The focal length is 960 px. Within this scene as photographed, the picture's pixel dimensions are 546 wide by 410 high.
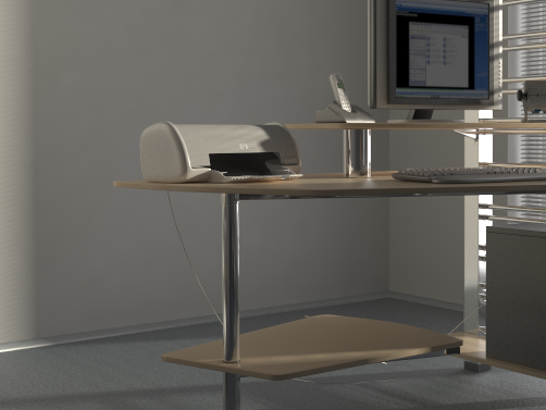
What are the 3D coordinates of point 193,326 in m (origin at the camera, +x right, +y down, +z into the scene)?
(-0.36, 0.54, 4.34)

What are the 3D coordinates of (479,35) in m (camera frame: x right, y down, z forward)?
(0.66, -0.54, 3.06)

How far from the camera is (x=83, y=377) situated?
11.3 feet

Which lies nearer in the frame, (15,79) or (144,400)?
(144,400)

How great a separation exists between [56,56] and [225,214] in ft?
5.98

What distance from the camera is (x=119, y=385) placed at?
3342 millimetres

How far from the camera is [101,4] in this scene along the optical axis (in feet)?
13.3

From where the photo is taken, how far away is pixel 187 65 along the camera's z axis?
4.32 metres

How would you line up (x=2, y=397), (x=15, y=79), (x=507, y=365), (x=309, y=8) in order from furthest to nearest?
(x=309, y=8) > (x=15, y=79) > (x=2, y=397) > (x=507, y=365)

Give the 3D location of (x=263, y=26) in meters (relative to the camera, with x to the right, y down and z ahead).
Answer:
(-0.04, -0.85, 4.54)

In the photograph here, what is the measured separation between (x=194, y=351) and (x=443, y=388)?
1.06m

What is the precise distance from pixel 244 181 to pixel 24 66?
5.63ft

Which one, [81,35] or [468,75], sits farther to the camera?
[81,35]

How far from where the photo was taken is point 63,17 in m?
3.96

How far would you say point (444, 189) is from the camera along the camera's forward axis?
7.49 ft

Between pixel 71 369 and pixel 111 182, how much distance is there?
0.89m

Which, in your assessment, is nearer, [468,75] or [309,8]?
[468,75]

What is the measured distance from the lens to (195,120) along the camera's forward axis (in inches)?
171

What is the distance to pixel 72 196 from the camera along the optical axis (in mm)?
4035

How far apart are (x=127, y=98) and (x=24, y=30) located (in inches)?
20.8

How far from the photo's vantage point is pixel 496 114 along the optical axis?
4444mm

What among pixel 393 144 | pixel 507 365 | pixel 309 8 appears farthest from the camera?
pixel 393 144

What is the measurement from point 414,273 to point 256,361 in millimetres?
2588
